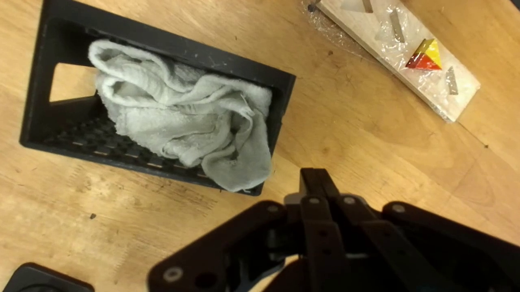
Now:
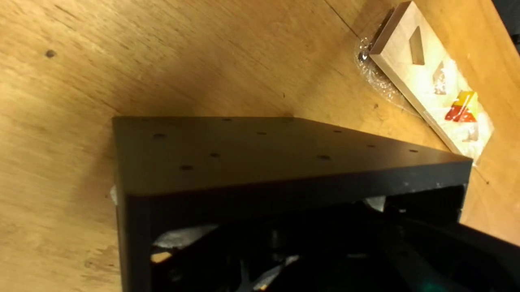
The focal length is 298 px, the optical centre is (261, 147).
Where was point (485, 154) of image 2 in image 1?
[477, 113]
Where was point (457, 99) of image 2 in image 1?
[419, 47]
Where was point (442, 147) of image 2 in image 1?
[416, 101]
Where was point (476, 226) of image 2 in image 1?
[474, 193]
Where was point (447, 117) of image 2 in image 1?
[407, 65]
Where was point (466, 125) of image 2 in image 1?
[433, 74]
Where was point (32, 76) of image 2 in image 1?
hidden
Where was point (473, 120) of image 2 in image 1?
[438, 68]
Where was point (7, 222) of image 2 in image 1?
hidden
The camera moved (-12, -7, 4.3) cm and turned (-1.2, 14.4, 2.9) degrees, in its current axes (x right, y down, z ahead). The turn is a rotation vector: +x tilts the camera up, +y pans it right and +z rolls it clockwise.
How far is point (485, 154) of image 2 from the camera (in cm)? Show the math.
Same point in image 1: (477, 113)
Lens distortion: small
Without the rotation = (477, 113) rotated by (1.2, -14.4, -2.9) degrees = (377, 104)
Disparity in x = 377 − 485 = -108 px
Pixels from centre = 377 − 261 = 116 px
Depth = (focal length × move right − pixels from centre × move ahead) / disparity = (298 × (-12) − 116 × 4.3) / (-108) = (-3576 − 498.8) / (-108) = -4074.8 / (-108) = 37.7 cm
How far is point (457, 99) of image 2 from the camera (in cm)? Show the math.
Same point in image 1: (419, 47)
Lens distortion: small
Without the rotation = (419, 47) rotated by (1.2, -14.4, -2.9) degrees = (329, 44)
Disparity in x = 329 − 457 = -128 px
Pixels from centre = 329 − 261 = 68 px
Depth = (focal length × move right − pixels from centre × move ahead) / disparity = (298 × (-12) − 68 × 4.3) / (-128) = (-3576 − 292.4) / (-128) = -3868.4 / (-128) = 30.2 cm
